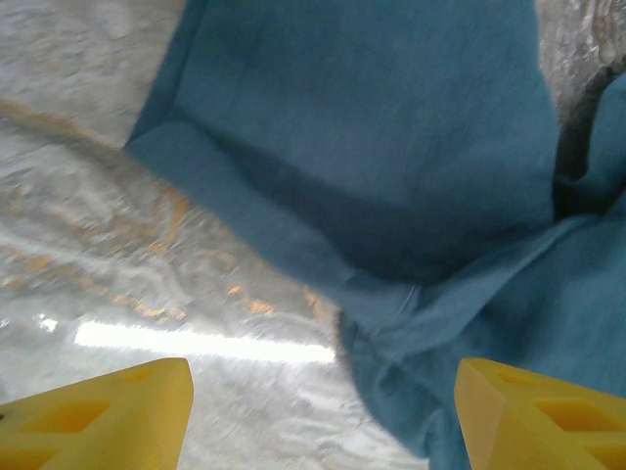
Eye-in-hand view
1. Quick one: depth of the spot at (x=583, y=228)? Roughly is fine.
0.15 meters
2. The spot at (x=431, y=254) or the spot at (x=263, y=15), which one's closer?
the spot at (x=263, y=15)
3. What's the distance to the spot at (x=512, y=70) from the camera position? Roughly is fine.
0.17 meters
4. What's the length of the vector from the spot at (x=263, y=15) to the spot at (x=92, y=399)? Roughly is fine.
0.12 meters
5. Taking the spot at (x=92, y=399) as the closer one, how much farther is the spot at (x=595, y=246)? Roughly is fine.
0.07 meters
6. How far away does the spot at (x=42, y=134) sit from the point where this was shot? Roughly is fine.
0.12 meters
